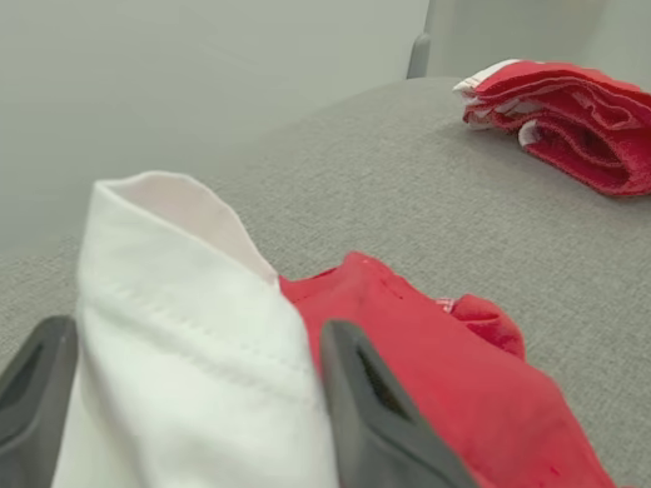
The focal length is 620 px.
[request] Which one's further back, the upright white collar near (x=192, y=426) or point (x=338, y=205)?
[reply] Point (x=338, y=205)
